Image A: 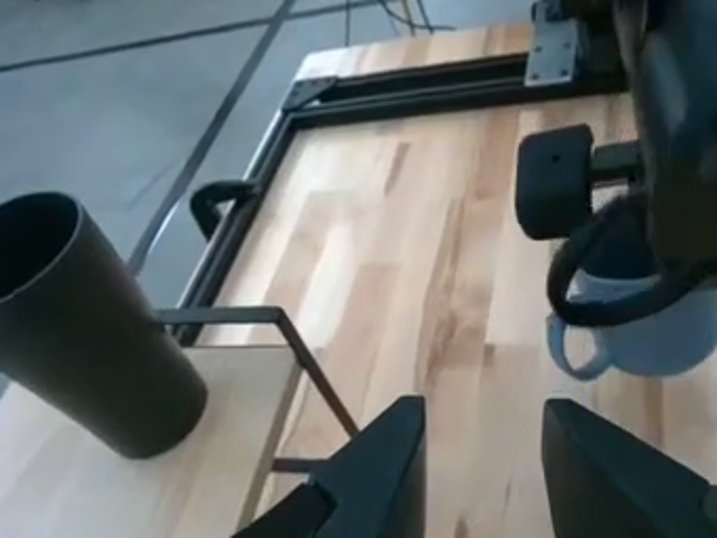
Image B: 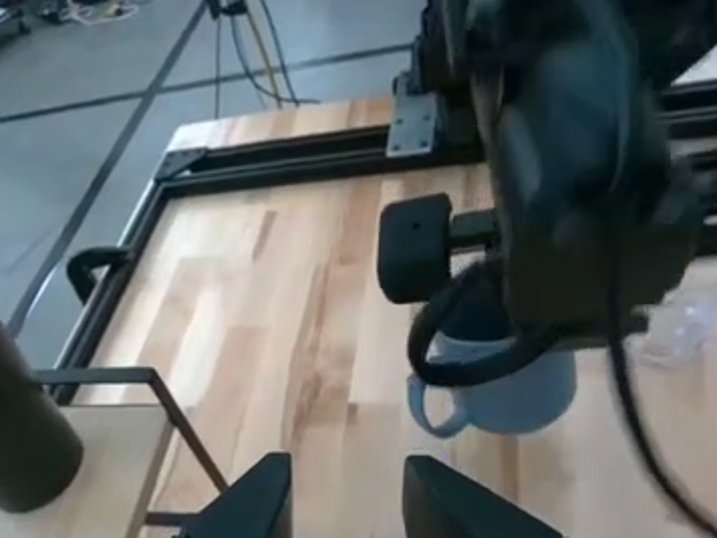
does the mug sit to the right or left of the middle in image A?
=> right
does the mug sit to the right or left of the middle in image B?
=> right
